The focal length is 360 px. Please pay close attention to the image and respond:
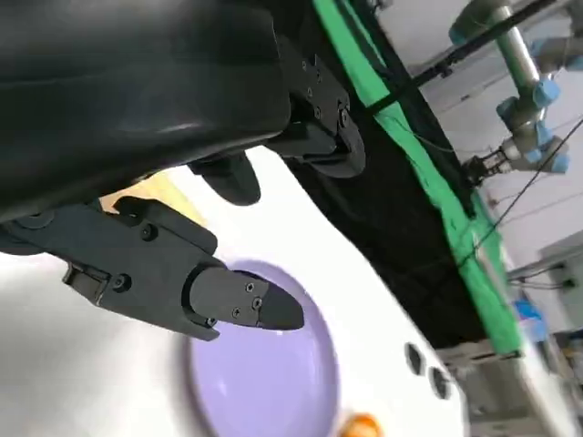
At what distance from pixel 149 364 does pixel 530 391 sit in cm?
109.9

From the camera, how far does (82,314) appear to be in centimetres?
25.4

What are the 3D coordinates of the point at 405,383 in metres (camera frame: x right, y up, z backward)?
(0.175, -0.264, -0.571)

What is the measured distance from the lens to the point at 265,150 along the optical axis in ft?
1.87

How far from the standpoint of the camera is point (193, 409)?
284 mm

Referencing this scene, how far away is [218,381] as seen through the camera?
31.0 cm

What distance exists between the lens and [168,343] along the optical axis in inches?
11.57

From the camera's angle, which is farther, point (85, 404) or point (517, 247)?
point (517, 247)

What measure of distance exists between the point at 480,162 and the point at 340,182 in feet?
1.97

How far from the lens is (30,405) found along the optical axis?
0.21 meters

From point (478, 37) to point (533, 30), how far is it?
44.65 inches

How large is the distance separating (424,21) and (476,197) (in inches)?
34.86

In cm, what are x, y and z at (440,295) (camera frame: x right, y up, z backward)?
(39.9, -21.1, -99.1)

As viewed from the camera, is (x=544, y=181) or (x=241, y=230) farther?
(x=544, y=181)

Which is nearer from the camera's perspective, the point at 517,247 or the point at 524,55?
the point at 524,55

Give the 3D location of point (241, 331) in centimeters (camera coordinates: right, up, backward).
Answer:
(-5.4, -11.2, -35.6)

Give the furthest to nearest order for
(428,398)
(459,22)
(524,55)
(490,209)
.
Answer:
(490,209) > (459,22) > (524,55) > (428,398)

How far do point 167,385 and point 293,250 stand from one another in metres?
0.26

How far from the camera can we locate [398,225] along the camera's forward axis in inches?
37.80

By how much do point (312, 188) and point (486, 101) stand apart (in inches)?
54.52

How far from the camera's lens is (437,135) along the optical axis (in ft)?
4.16

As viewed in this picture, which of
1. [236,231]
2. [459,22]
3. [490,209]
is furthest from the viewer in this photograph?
[490,209]

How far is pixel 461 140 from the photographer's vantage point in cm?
196.9
